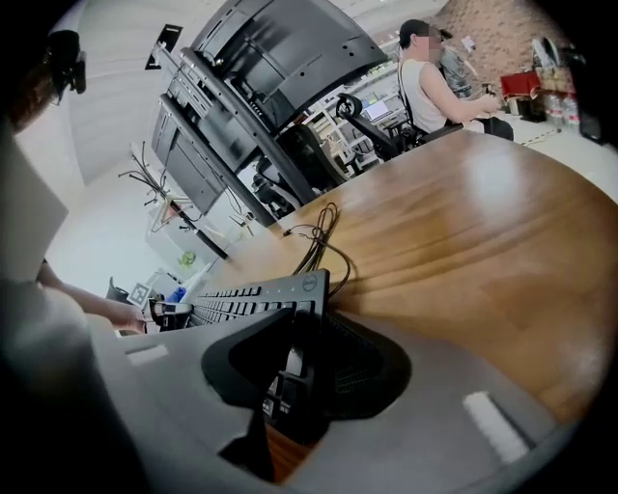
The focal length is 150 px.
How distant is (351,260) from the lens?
165 mm

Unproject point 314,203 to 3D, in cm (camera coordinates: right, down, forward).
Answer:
(1.7, -11.9, 41.6)

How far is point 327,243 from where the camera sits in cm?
22.1

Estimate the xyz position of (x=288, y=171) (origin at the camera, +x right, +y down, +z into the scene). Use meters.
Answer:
(-0.061, -0.220, 0.413)

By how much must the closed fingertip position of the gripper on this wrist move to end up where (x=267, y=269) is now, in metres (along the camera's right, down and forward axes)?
(-0.075, 0.000, 0.181)

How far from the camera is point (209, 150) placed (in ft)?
1.352

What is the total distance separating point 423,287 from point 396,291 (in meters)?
0.022

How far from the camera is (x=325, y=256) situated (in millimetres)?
201

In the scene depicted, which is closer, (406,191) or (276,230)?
(406,191)

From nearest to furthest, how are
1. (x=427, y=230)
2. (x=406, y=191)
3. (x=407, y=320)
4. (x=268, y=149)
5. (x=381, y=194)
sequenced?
(x=407, y=320) → (x=427, y=230) → (x=406, y=191) → (x=381, y=194) → (x=268, y=149)

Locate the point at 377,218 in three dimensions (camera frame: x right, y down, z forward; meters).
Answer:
(0.095, -0.035, 0.188)

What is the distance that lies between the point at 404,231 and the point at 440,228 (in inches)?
1.51

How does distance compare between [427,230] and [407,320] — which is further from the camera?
[427,230]

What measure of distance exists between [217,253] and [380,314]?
108.6 centimetres

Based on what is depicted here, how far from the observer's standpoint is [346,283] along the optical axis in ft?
0.479

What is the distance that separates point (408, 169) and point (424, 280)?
0.756 feet

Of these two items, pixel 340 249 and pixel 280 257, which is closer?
pixel 340 249

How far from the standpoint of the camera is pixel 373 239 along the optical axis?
165 mm

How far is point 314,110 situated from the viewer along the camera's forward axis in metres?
2.516

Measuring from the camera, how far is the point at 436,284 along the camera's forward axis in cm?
8.6

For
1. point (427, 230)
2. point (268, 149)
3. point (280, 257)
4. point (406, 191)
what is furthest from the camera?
point (268, 149)

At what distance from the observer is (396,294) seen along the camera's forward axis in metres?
0.104

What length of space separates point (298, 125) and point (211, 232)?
0.954 metres

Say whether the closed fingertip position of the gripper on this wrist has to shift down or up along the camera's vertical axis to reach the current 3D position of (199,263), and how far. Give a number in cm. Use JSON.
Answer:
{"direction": "down", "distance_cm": 9.9}

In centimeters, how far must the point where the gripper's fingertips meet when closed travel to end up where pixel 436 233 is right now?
14.5

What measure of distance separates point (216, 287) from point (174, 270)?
136.2cm

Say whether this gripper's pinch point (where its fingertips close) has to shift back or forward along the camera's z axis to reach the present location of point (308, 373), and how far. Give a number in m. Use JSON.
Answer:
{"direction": "back", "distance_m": 0.019}
